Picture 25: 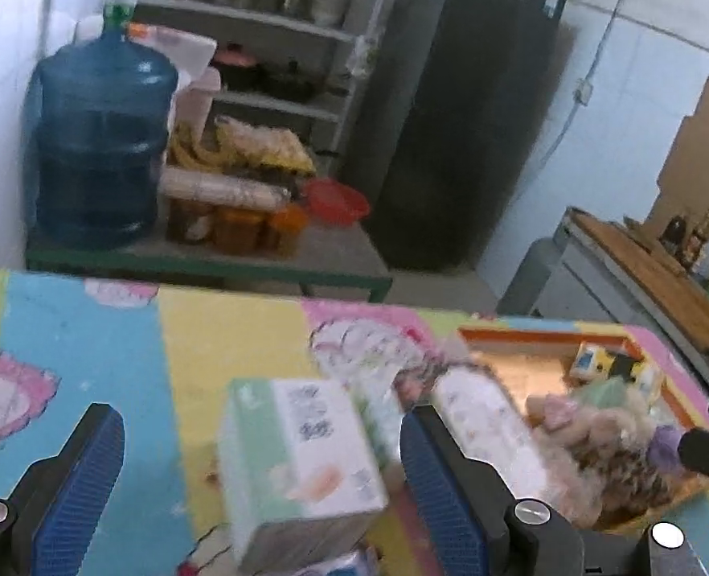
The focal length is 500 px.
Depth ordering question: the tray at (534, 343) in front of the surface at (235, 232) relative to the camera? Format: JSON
{"answer": true}
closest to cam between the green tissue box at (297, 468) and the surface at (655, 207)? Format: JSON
{"answer": "green tissue box at (297, 468)"}
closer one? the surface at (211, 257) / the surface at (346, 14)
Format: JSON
{"answer": "surface at (211, 257)"}
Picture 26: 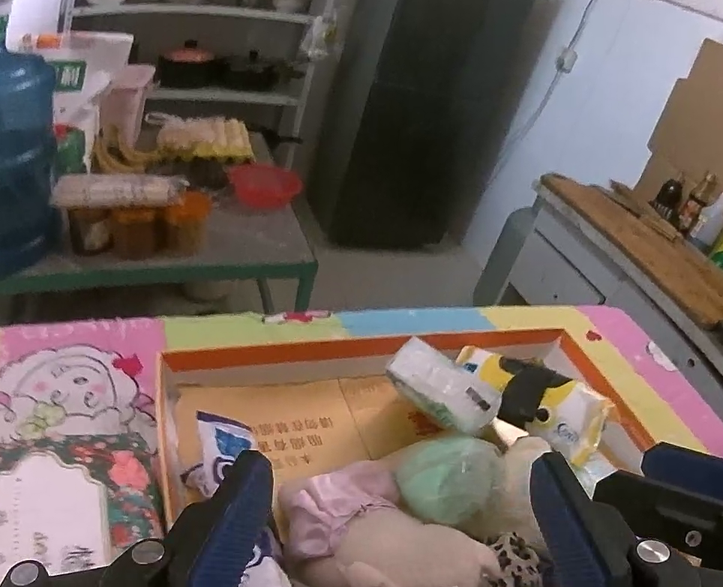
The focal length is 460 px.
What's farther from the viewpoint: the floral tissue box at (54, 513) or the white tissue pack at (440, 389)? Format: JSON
{"answer": "white tissue pack"}
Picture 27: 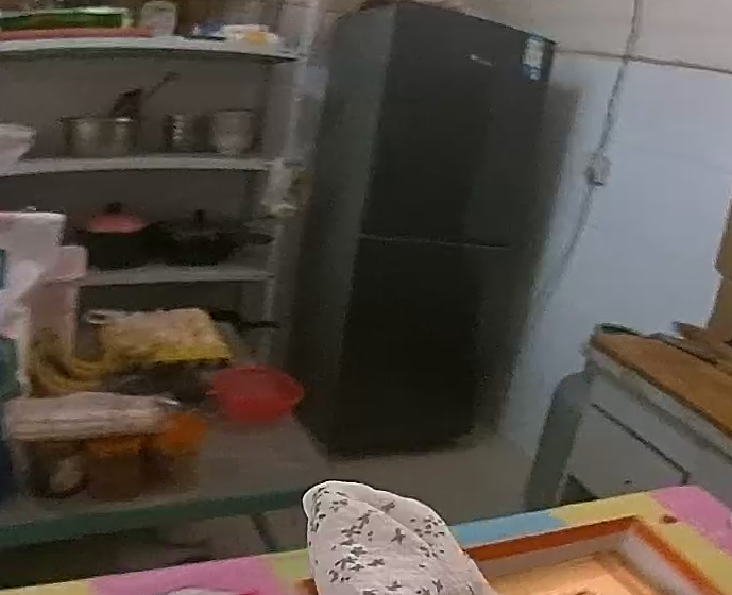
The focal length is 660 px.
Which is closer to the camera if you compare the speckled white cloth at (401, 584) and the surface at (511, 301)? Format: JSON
{"answer": "speckled white cloth at (401, 584)"}
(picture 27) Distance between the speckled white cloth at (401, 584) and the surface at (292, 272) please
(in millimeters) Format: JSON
{"answer_mm": 2299}
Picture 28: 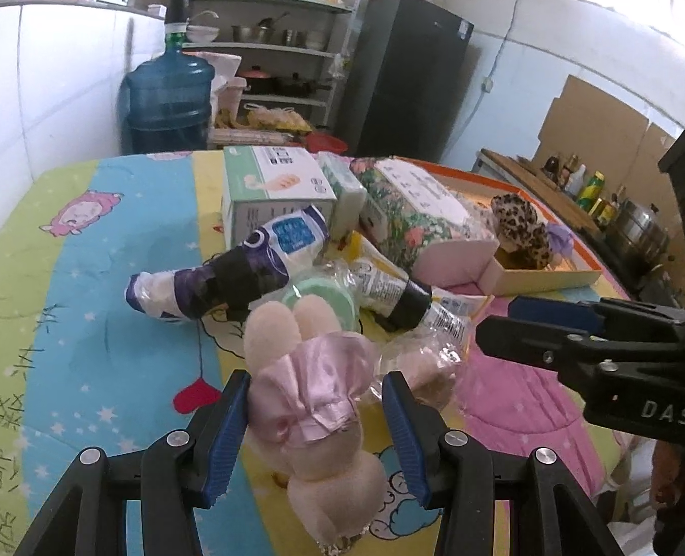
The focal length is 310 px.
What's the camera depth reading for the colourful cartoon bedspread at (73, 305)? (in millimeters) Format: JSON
{"answer_mm": 154}
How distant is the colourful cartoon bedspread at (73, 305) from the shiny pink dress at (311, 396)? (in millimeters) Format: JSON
{"answer_mm": 181}
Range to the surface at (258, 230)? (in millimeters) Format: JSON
{"answer_mm": 170}
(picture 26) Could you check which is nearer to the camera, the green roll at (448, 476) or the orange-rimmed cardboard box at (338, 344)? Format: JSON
{"answer": "green roll"}
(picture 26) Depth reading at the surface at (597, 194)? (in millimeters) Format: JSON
{"answer_mm": 1130}
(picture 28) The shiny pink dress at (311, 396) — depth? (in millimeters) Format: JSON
{"answer_mm": 102}
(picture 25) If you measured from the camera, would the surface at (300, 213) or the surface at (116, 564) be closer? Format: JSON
{"answer": "surface at (116, 564)"}
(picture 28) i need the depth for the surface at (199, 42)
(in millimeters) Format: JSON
{"answer_mm": 1267}
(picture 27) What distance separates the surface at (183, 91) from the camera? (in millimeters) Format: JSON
{"answer_mm": 2088}
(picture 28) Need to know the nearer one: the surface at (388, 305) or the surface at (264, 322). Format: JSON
{"answer": "surface at (264, 322)"}
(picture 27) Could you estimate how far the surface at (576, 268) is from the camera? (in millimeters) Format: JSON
{"answer_mm": 2143}
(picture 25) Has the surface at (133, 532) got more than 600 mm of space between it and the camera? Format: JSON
{"answer": false}
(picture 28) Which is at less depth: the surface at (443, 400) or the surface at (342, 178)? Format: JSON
{"answer": "surface at (443, 400)"}
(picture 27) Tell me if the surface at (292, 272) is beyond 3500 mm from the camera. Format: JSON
{"answer": false}
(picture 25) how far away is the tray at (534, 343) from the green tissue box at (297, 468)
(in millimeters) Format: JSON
{"answer_mm": 350}
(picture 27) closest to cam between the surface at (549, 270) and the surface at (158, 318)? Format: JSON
{"answer": "surface at (158, 318)"}
